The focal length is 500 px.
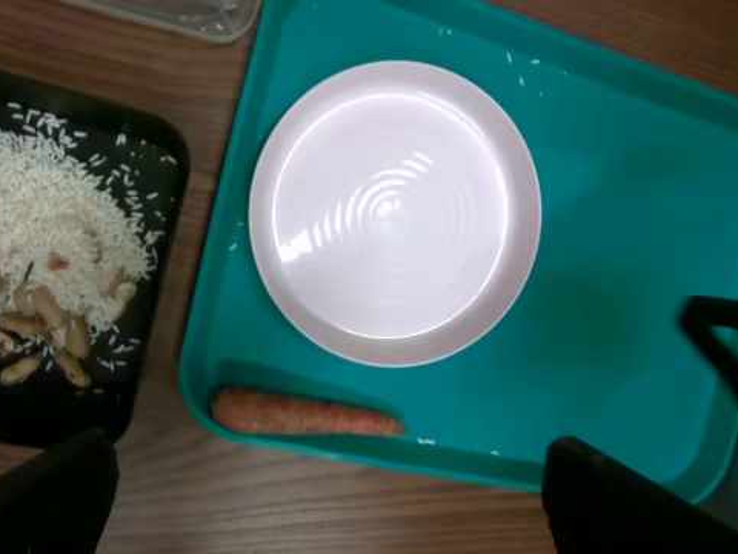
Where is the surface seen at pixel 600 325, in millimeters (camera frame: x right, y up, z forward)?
(169, -36, 378)

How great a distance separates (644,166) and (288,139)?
26.0 cm

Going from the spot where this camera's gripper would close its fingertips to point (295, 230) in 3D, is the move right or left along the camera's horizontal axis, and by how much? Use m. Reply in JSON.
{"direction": "left", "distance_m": 0.038}

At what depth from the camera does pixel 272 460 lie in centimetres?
32.6

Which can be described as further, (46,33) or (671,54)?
(671,54)

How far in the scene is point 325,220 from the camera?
12.45 inches

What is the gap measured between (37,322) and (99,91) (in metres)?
0.14

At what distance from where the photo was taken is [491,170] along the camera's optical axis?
0.34 m

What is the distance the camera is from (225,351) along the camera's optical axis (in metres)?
0.31

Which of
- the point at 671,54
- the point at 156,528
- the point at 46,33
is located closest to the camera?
the point at 46,33

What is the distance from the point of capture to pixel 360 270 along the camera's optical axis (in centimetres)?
32.5

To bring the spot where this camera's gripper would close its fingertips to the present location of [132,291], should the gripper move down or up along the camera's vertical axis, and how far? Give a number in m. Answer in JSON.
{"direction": "up", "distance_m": 0.025}

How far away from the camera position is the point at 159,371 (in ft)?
0.99

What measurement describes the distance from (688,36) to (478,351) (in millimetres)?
275

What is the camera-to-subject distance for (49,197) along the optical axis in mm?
272

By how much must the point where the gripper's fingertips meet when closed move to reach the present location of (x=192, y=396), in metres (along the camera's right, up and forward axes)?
(-0.099, -0.038, 0.200)

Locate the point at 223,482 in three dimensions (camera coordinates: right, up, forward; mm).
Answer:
(-95, -134, 319)

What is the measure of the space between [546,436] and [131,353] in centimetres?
29.5

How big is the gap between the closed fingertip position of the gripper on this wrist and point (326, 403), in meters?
0.23

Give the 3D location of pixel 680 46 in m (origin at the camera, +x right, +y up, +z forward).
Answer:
(0.225, 0.166, 0.376)

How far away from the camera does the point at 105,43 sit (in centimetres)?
27.9

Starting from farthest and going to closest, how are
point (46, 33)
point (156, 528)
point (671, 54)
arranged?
point (671, 54), point (156, 528), point (46, 33)

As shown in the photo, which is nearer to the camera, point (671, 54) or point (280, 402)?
point (280, 402)

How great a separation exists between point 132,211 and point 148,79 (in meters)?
0.08

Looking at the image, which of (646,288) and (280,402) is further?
(646,288)

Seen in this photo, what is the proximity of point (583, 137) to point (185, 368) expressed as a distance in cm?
31.0

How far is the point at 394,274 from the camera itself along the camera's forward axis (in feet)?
1.09
